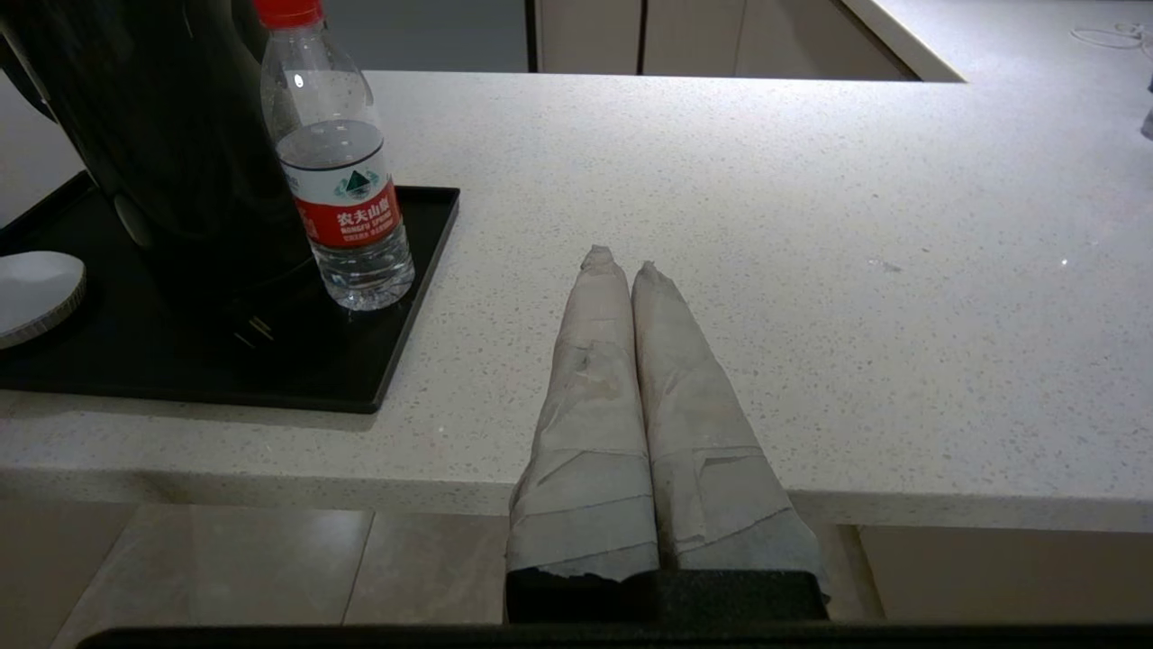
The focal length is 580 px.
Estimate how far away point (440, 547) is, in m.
1.122
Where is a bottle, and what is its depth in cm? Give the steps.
Pixel: (322, 123)
Opposite edges: (281, 163), (382, 137)
Apparent span = sqrt((382 - 281)^2 + (163 - 137)^2) = 104 px
Physical span ≈ 6.2 cm
Distance = focal length * physical span / apparent span = 580 * 6.2 / 104 = 34.6 cm
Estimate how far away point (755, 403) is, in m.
0.374
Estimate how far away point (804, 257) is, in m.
0.478
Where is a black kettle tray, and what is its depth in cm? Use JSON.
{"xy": [130, 348], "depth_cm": 39.5}
